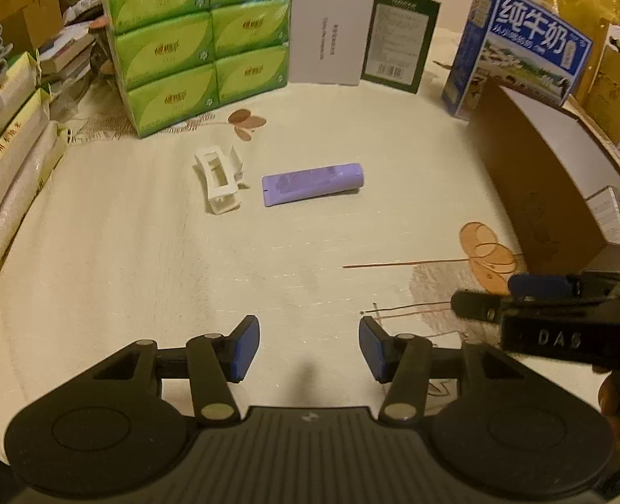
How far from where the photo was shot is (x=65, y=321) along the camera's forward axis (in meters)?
0.227

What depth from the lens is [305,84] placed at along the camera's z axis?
0.502m

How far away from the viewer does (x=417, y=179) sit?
1.245ft

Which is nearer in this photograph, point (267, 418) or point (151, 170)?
point (267, 418)

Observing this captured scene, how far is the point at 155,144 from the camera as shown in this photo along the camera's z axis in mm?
378

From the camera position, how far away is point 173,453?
46 mm

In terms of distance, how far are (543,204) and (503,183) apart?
9.3 cm

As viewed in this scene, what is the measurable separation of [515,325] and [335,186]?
0.793ft

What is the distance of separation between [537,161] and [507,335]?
11.33 inches

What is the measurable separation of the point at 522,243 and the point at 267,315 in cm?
31.7

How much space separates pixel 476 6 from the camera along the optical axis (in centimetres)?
35.7

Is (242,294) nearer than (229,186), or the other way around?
(242,294)

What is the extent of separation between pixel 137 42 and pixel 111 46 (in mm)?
55

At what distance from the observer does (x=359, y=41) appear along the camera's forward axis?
444mm

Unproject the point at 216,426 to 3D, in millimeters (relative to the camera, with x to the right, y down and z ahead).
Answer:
(-20, 38, 58)

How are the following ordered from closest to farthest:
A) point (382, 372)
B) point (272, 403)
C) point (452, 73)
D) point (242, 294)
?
1. point (382, 372)
2. point (272, 403)
3. point (242, 294)
4. point (452, 73)

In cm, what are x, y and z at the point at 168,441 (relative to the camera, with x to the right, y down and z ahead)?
(-2.8, 3.7, 4.9)

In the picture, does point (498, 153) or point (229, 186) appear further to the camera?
point (498, 153)

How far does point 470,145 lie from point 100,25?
63.3cm

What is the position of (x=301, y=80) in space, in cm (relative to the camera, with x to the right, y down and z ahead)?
(-1.5, -30.7, 50.1)

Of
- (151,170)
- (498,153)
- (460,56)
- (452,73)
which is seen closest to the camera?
(151,170)

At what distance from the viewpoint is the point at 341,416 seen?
0.199 ft

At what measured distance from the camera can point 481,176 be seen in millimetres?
404
